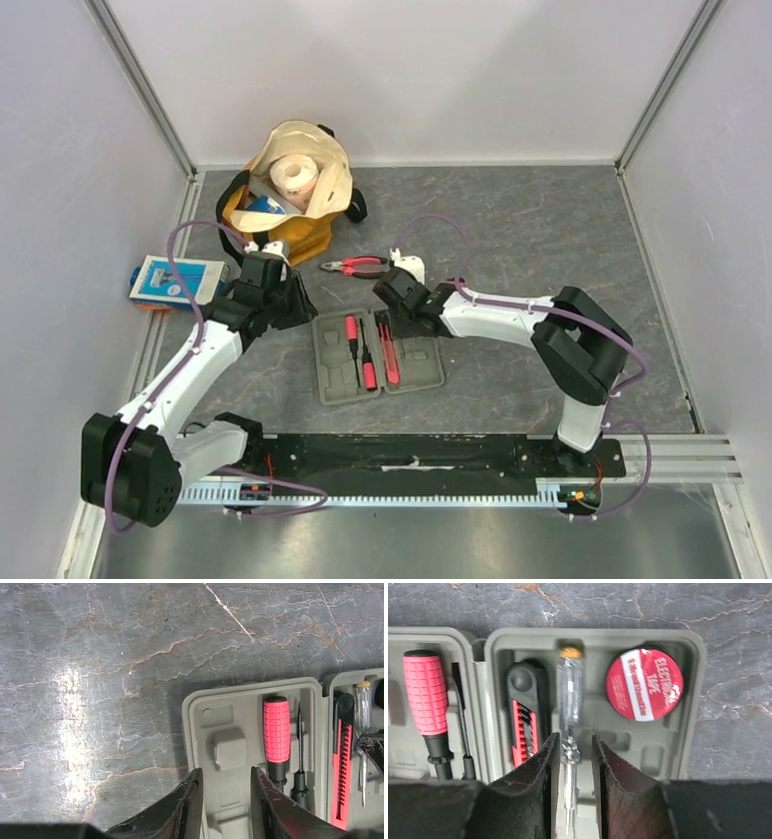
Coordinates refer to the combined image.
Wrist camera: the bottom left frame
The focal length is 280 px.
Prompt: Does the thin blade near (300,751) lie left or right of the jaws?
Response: Right.

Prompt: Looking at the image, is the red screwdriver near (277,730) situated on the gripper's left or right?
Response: Right.

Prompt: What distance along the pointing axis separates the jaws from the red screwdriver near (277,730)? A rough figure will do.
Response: 3 inches.

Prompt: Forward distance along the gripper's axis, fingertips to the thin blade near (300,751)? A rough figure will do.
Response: 3 inches.

